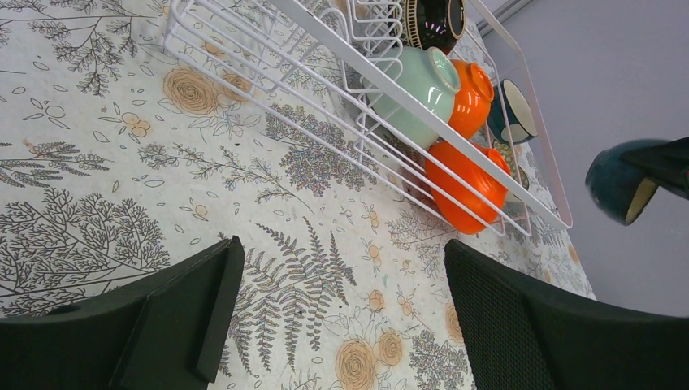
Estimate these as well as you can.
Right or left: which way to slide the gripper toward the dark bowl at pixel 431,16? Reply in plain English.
Relative to the gripper, the dark bowl at pixel 431,16 is on the right.
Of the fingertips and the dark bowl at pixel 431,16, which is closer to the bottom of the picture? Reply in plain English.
The fingertips are nearer the bottom of the picture than the dark bowl at pixel 431,16.
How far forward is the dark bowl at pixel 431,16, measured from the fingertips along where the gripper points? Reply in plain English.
Along where the gripper points, the separation between its tips and the dark bowl at pixel 431,16 is 12.6 in.
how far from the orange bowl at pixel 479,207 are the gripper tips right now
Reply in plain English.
The orange bowl at pixel 479,207 is located 10.2 in from the end effector's fingertips.
